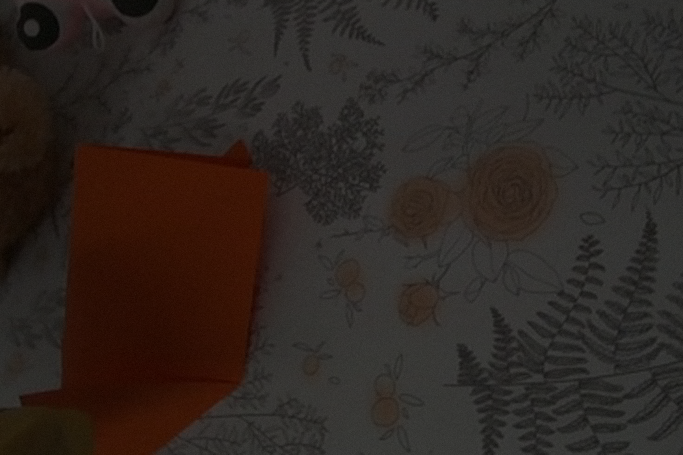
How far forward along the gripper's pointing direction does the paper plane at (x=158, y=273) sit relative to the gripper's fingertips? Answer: Only counting the approach direction, the paper plane at (x=158, y=273) is forward of the fingertip plane by 205 mm.
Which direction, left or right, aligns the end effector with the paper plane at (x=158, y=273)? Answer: With the gripper as reference, the paper plane at (x=158, y=273) sits to the left.
